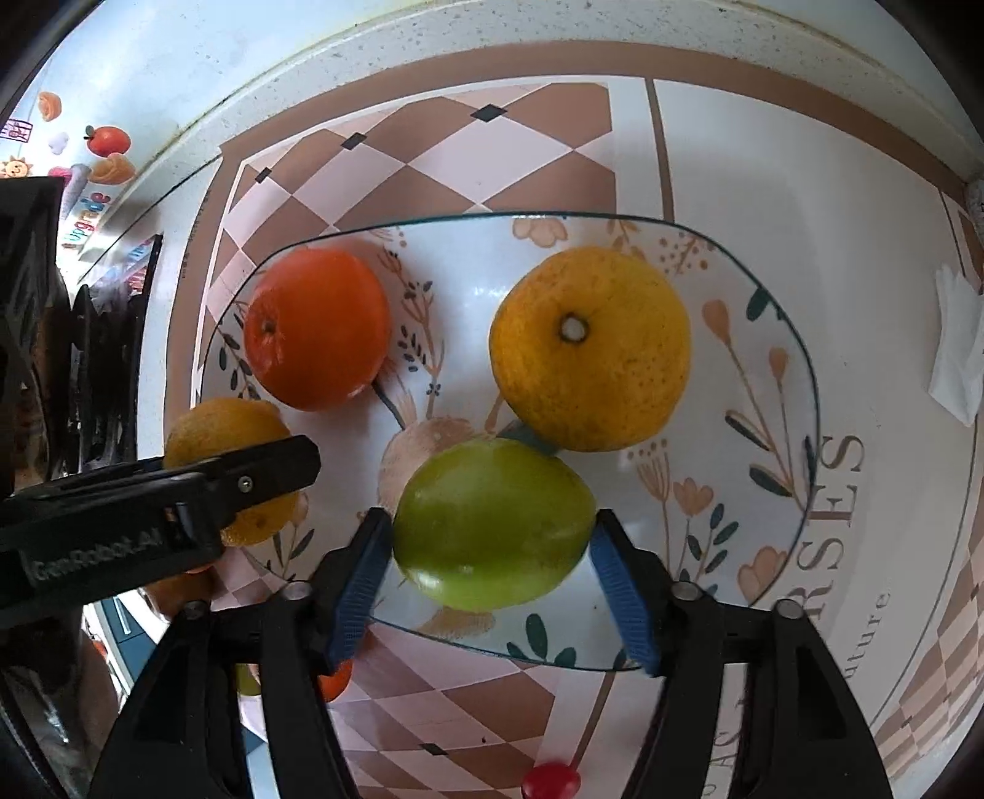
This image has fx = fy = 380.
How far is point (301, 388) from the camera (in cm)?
12.3
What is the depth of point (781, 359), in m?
0.098
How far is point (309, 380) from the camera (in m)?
0.122
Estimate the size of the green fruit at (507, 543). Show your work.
Actual size ≈ 5.1 cm
Edges: (430, 457), (550, 591)
Apparent size = √((550 - 430)² + (591 - 457)²) = 180 px
